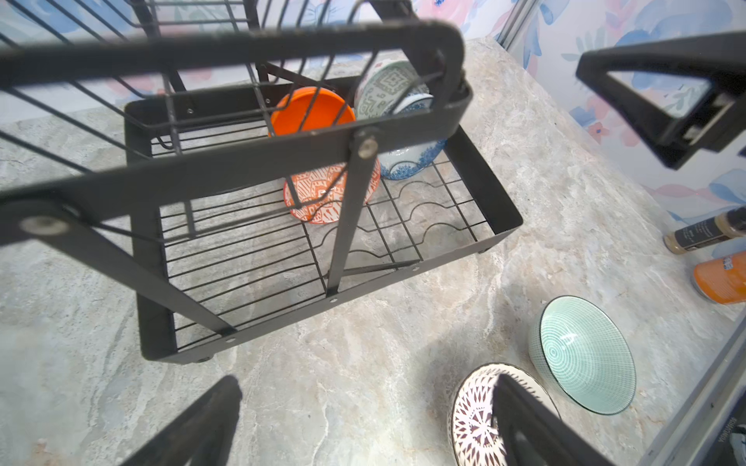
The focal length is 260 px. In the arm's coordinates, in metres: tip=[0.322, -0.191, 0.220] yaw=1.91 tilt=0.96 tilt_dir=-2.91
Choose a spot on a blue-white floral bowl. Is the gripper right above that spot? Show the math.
Blue-white floral bowl: at (405, 160)
Spot straight below the gripper: (333, 388)
Gap right in the picture ~ 0.093 m
Gap up in the picture ~ 0.285 m
Picture right, in the arm's axes = (cos(yaw), sin(yaw)) = (cos(1.91), sin(1.91)) = (-0.333, 0.943)
Picture up, in the arm's axes = (-sin(yaw), cos(yaw)) = (-0.943, -0.333)
Move = gap right * picture right + gap up * picture up = 0.093 * (-0.333, 0.943) + 0.285 * (-0.943, -0.333) = (-0.300, -0.007) m
Goal = tip + move = (0.322, -0.191) + (-0.300, -0.007) = (0.022, -0.198) m
Distance to move = sqrt((-0.300)**2 + (-0.007)**2) = 0.300 m
Lined up (within 0.02 m)? 0.300 >= 0.02, so no
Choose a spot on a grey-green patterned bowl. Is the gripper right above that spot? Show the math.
Grey-green patterned bowl: at (579, 350)
Spot straight below the gripper: (333, 388)
Gap right in the picture ~ 0.304 m
Gap up in the picture ~ 0.036 m
Picture right, in the arm's axes = (cos(yaw), sin(yaw)) = (cos(1.91), sin(1.91)) = (-0.333, 0.943)
Picture up, in the arm's axes = (-sin(yaw), cos(yaw)) = (-0.943, -0.333)
Move = gap right * picture right + gap up * picture up = 0.304 * (-0.333, 0.943) + 0.036 * (-0.943, -0.333) = (-0.135, 0.275) m
Goal = tip + move = (0.322, -0.191) + (-0.135, 0.275) = (0.187, 0.084) m
Distance to move = sqrt((-0.135)**2 + 0.275**2) = 0.306 m
Lined up (within 0.02 m)? 0.306 >= 0.02, so no
